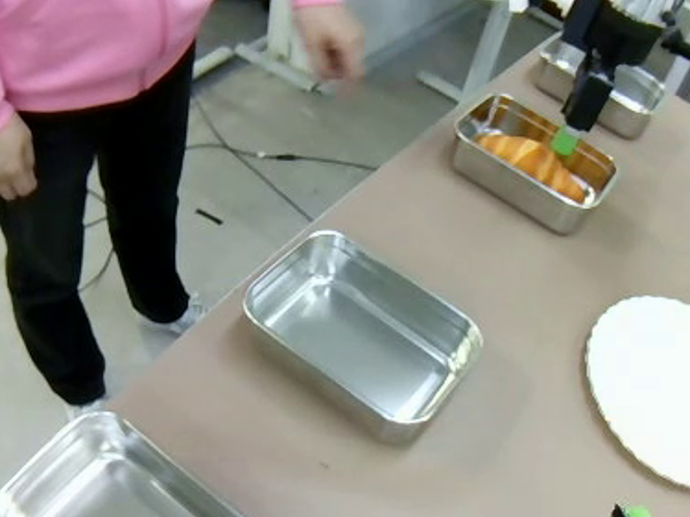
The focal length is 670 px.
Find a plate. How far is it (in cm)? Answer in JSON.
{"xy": [679, 388], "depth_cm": 62.7}
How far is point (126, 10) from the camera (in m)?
0.68
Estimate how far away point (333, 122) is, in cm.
212.7
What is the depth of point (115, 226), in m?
1.23
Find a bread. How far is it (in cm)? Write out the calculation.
Location: (526, 154)
Edges: (493, 133), (585, 188)
Apparent span = sqrt((585 - 493)^2 + (188 - 133)^2) = 107 px
Real span: about 12.6 cm
Distance from the camera = focal length * real span / apparent span = 670 * 12.6 / 107 = 78.9 cm
